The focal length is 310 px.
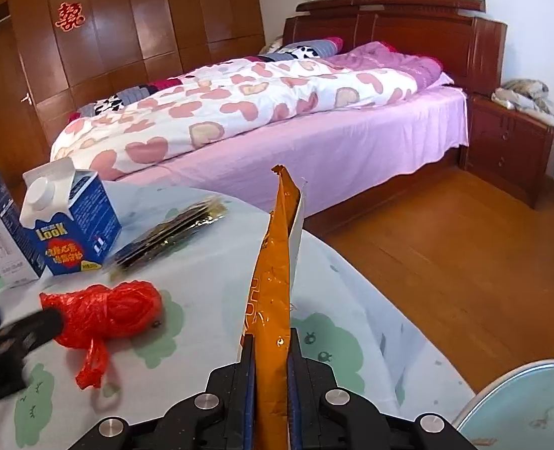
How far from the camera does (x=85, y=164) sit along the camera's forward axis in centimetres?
74.3

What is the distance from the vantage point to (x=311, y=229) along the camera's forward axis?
1164 mm

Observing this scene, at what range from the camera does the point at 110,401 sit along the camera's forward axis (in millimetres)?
150

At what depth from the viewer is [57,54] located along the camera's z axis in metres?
2.12

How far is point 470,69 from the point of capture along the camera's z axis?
1.33m

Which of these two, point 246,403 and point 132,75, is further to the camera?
point 132,75

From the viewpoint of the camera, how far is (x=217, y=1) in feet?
8.99

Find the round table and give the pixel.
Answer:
(350, 281)

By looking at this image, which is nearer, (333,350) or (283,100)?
(333,350)

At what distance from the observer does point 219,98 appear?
980 millimetres

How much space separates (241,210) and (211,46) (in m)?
3.42

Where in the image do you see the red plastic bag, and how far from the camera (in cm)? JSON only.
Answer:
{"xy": [109, 307], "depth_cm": 17.8}

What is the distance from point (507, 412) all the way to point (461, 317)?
797 mm

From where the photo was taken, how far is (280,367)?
0.09 m

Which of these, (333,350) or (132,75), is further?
(132,75)

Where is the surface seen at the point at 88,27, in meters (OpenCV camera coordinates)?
(-1.792, -2.024, 2.166)

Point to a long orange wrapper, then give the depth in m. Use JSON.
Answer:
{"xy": [271, 295], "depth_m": 0.105}

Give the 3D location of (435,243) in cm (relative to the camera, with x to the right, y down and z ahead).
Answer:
(63.2, 5.9, 112.4)

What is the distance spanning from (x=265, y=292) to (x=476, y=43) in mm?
1926

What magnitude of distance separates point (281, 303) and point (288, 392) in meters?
0.03
